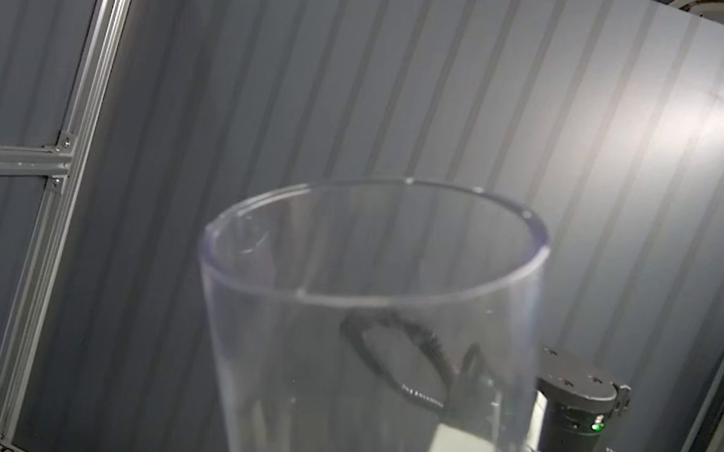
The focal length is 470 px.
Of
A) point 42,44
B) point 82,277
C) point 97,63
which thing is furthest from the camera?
point 82,277

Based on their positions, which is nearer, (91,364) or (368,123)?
(368,123)

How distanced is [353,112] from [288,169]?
0.13 metres

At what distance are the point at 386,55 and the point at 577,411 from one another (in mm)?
532

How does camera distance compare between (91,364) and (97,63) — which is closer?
(97,63)

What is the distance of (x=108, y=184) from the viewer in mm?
737

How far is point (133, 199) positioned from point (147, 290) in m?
0.14

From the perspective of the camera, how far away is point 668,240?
0.69 meters

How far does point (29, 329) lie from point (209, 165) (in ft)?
1.34

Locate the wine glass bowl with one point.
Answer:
(375,373)

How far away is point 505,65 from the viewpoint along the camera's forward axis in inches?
26.38

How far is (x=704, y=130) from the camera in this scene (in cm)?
66.5

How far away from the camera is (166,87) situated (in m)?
0.71

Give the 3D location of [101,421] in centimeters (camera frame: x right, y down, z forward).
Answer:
(-44.2, 30.9, 78.3)

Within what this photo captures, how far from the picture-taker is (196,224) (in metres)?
0.73

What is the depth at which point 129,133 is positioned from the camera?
2.380 feet

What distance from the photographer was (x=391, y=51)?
680 millimetres

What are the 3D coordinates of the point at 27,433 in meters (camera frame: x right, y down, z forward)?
(-0.585, 0.338, 0.798)
